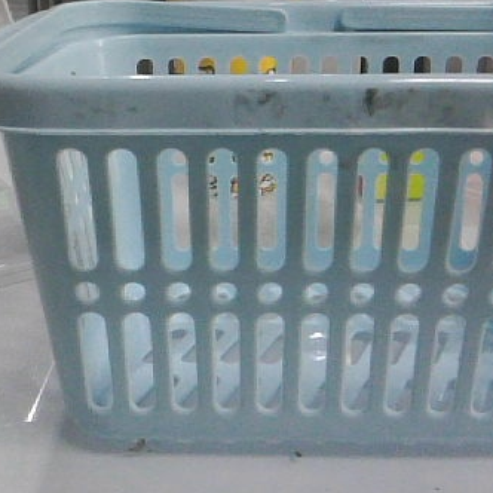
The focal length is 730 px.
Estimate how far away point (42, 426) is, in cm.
36.6
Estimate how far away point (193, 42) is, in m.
0.451
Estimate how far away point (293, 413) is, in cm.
33.1
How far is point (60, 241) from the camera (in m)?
0.295
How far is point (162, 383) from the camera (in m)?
0.325
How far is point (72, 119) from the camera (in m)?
0.250
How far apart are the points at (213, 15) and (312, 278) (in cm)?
22.0
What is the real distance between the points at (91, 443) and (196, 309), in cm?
10.0
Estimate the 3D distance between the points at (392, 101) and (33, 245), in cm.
15.8
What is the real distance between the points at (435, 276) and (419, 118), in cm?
7.6
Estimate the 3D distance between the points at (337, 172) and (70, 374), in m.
0.152
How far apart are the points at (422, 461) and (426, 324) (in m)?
0.077
